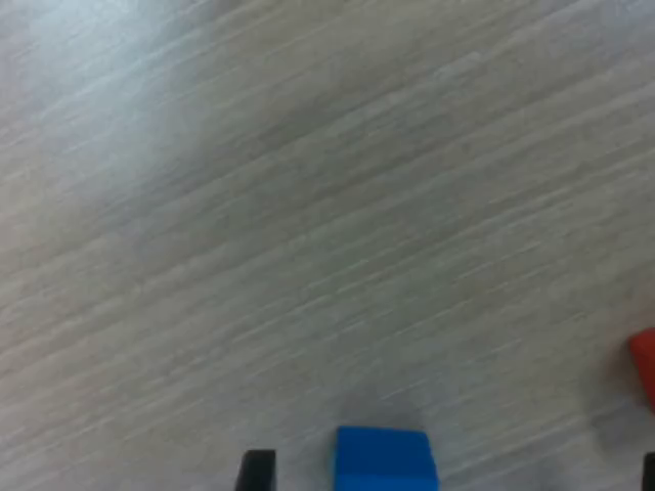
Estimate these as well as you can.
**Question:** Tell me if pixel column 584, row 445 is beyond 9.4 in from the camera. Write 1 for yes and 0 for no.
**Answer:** 0

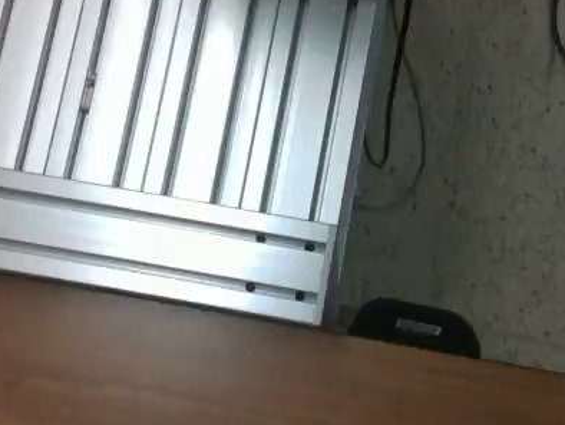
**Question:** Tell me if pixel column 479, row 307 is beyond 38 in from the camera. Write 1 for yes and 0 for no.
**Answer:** 1

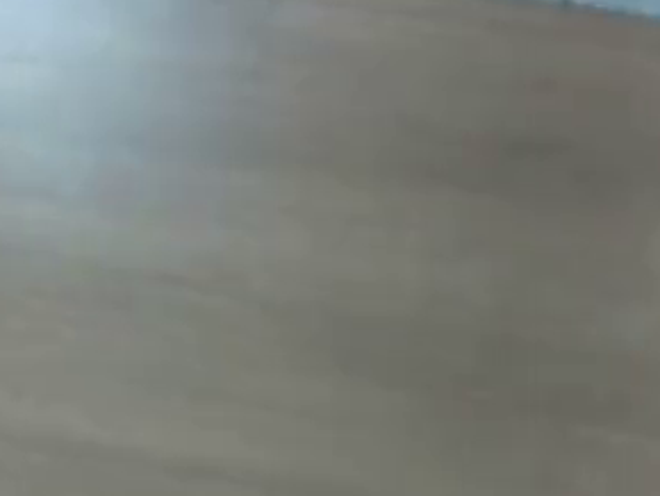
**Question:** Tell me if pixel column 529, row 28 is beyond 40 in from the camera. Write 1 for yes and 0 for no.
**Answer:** 0

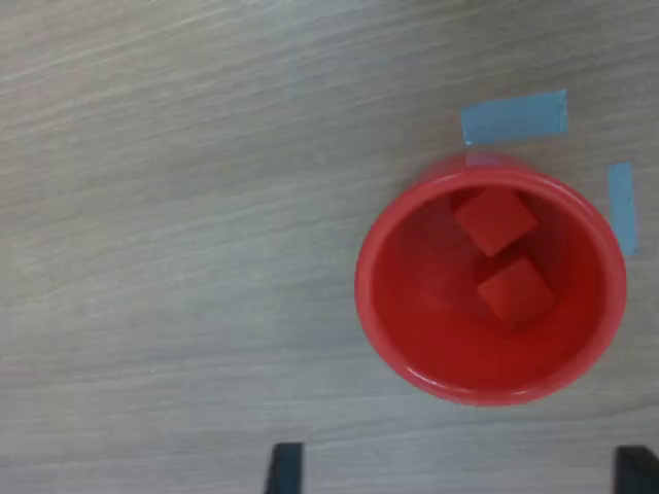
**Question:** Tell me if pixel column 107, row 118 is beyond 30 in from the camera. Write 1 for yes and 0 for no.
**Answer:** 0

